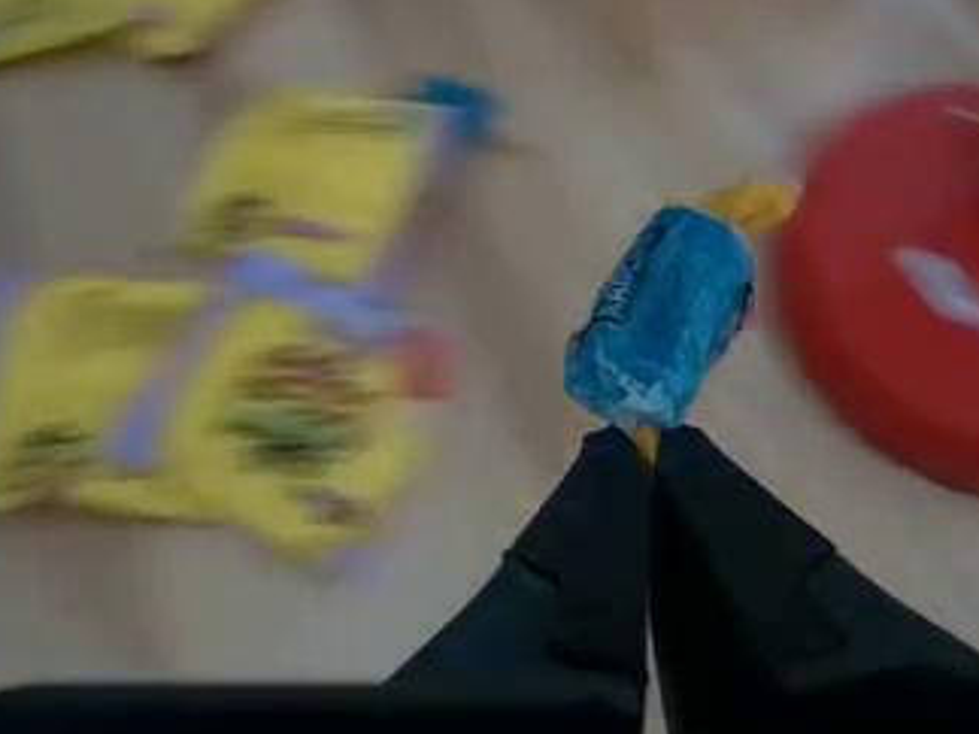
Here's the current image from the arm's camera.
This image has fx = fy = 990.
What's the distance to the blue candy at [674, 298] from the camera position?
112 mm
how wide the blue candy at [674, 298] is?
16 mm
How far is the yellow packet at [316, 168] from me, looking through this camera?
328 mm
